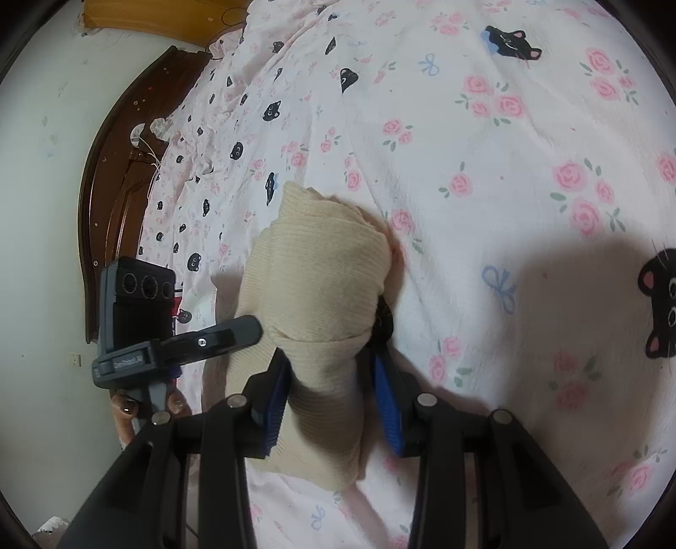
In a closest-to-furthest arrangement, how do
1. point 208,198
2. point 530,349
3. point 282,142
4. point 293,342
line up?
point 530,349
point 293,342
point 282,142
point 208,198

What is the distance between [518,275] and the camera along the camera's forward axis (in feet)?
0.23

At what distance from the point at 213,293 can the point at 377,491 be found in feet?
0.87

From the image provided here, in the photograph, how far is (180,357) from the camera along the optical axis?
0.13 m

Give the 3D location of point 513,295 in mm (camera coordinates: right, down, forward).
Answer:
(60, 3, 71)

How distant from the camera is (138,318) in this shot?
17.4cm

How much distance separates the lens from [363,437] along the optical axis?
115mm

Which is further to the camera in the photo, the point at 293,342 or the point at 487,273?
the point at 293,342

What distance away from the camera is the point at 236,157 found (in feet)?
1.07

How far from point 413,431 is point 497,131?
0.351ft

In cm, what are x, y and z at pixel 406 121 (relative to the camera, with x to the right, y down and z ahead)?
(3.6, -7.8, 10.3)

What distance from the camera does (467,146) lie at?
0.08m

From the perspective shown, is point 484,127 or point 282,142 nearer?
point 484,127

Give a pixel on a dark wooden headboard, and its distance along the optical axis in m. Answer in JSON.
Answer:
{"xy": [122, 178], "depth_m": 0.901}

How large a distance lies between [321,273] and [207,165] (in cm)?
53.8

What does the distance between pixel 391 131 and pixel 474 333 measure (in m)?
0.10

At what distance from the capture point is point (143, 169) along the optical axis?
3.102ft

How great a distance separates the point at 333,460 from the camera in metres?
0.10
